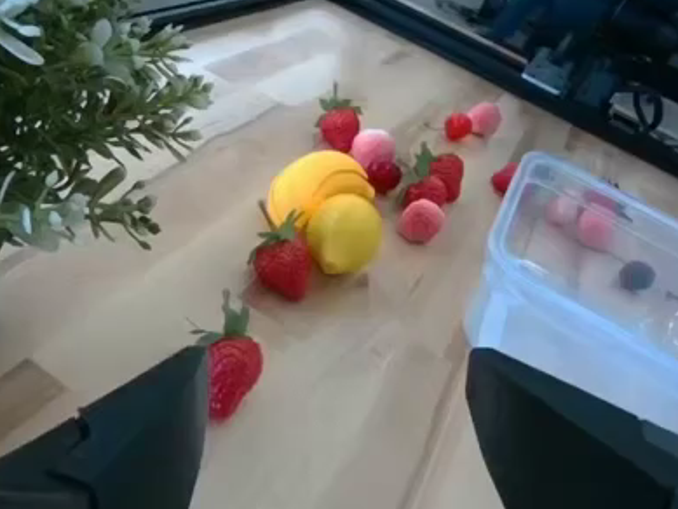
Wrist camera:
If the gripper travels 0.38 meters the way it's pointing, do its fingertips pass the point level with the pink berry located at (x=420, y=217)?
yes

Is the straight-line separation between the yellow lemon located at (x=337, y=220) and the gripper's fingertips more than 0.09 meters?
yes

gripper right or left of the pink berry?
left

